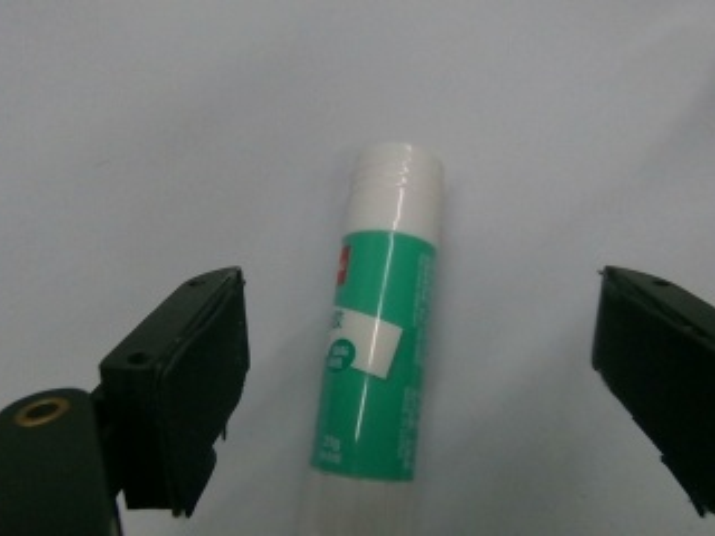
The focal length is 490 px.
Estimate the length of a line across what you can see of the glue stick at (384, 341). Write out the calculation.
True size ~ 2.3 cm
Opposite edges: (329, 337), (425, 345)
Size in the image = sqrt((425 - 329)**2 + (345 - 337)**2) = 96 px
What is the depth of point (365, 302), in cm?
11.6
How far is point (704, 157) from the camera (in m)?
0.153
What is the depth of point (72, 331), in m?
0.140
